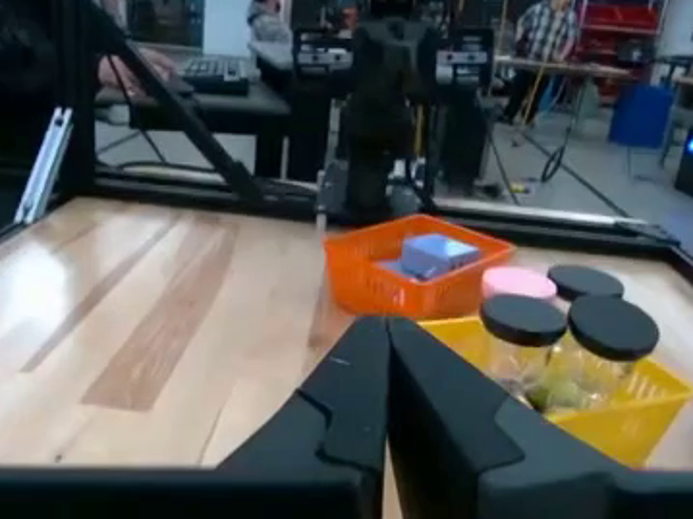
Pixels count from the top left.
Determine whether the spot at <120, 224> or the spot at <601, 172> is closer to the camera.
The spot at <120, 224>.

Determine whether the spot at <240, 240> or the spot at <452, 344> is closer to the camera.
The spot at <452, 344>.

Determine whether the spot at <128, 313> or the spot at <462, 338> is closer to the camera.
The spot at <462, 338>.

